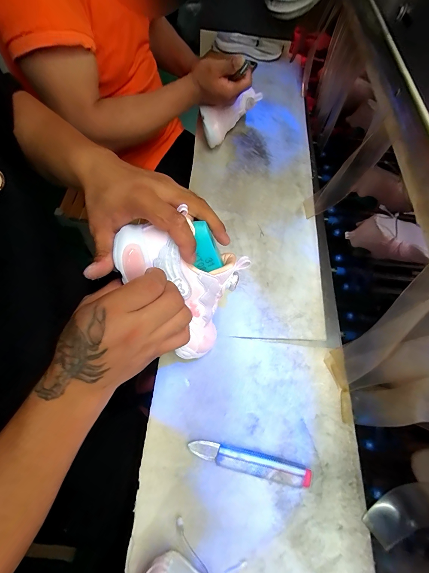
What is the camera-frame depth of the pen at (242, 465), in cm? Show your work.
Opposite edges: (188, 444), (311, 480)
Physical span parallel to the image plane ≈ 17.1 cm
Span in pixels = √((311 − 188)² + (480 − 444)²) = 128 px
Focal length ≈ 270 px
Depth = focal length × physical span / span in pixels = 270 × 17.1 / 128 = 36.1 cm
